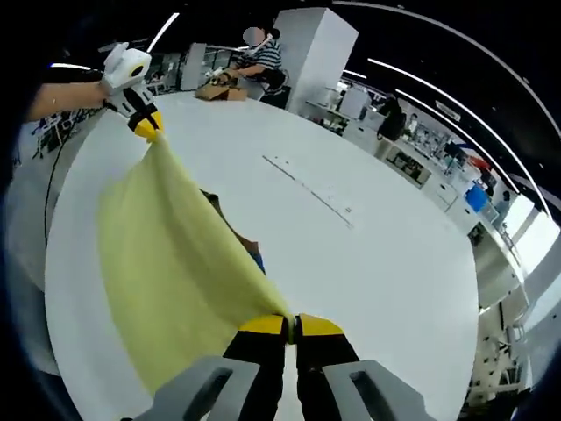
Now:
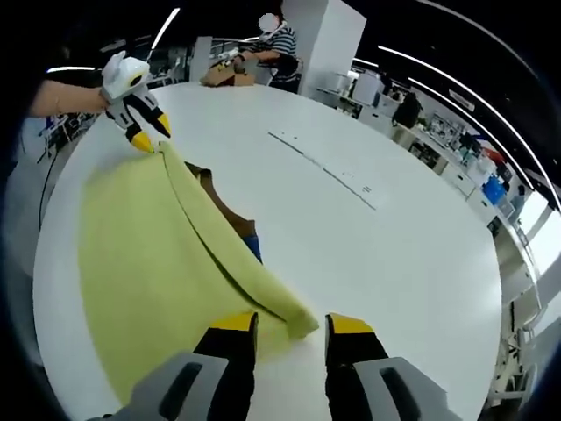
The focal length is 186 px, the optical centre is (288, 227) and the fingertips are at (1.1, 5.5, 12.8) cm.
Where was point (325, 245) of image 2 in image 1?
[314, 259]
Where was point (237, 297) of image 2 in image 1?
[248, 306]
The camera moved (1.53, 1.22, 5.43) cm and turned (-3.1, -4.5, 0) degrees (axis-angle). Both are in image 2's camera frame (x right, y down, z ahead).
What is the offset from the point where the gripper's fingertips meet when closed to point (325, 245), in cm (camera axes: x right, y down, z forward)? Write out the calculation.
In image 1: (314, 259)
Lens distortion: small
Without the rotation = (314, 259) rotated by (3.1, 4.5, 0) degrees = (329, 249)
Shift in x = 329 - 325 = 4 px, too small to triangulate
Depth: about 20.9 cm
Right of the camera: about 4.3 cm
Down from the camera: about 2.1 cm
Offset = (right, down, depth) - fingertips = (4.3, 2.1, 20.9) - (1.1, 5.5, 12.8) = (3.2, -3.4, 8.1) cm
Would closing now pinch that exact spot? no
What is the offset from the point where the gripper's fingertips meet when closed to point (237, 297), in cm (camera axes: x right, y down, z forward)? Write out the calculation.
In image 1: (248, 306)
Lens distortion: small
Without the rotation = (248, 306) rotated by (3.1, 4.5, 0) degrees = (264, 293)
Shift in x = 264 - 237 = 27 px
Pixels from centre = 264 - 288 = -24 px
Depth = (focal length * move right - pixels from centre * move ahead) / shift = (186 * 1.53 - (-24) * 5.43) / 27 = (284.58 - (-130.32)) / 27 = 414.9 / 27 = 15.4 cm
Right of the camera: about -4.5 cm
Down from the camera: about 6.3 cm
Offset = (right, down, depth) - fingertips = (-4.5, 6.3, 15.4) - (1.1, 5.5, 12.8) = (-5.6, 0.8, 2.6) cm
Would closing now pinch that exact spot? no
